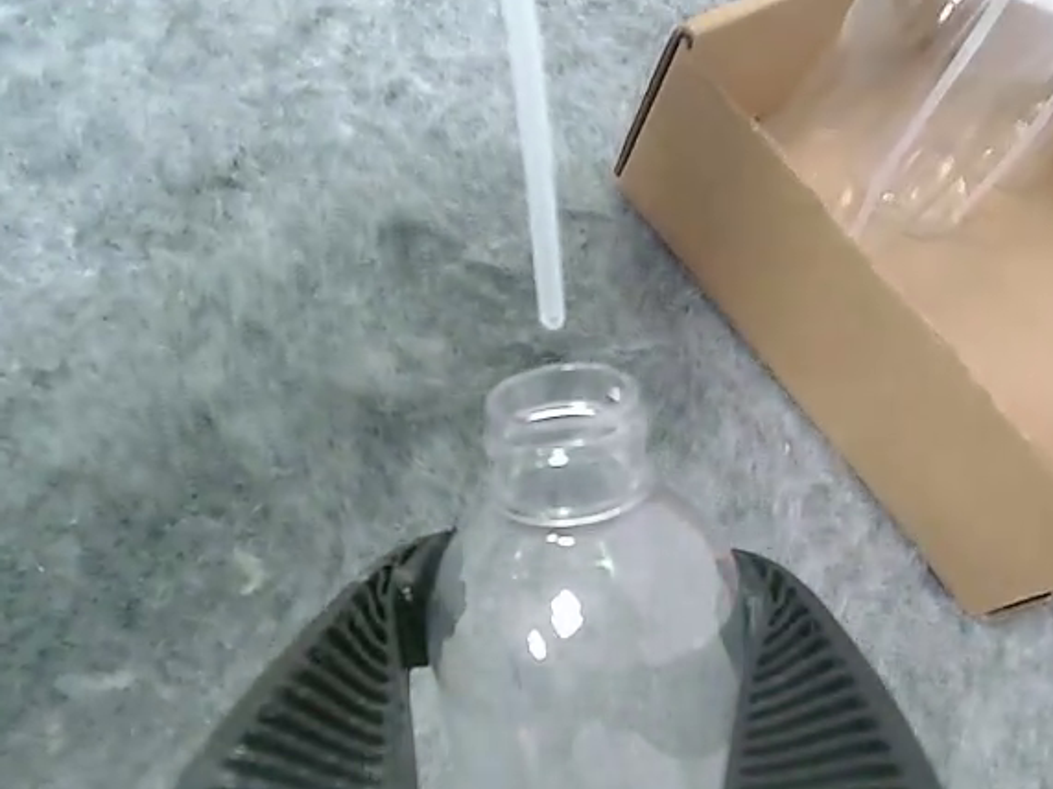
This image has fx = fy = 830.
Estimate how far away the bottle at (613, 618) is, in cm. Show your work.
True size ≈ 4.5 cm
Opposite edges: (428, 618), (744, 618)
Apparent size = 744 - 428 = 316 px
Depth = focal length · true size / apparent size = 830 · 4.5 / 316 = 11.8 cm
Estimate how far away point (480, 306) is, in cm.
21.0
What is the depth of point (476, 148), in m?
0.232
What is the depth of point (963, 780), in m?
0.193
